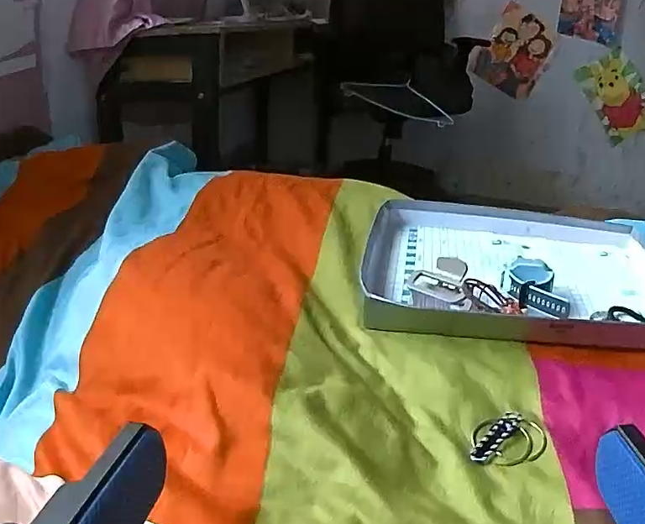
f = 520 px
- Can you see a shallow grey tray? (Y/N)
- Y
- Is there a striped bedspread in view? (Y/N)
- Y
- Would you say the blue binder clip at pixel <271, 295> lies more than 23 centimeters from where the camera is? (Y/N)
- Blue binder clip not visible
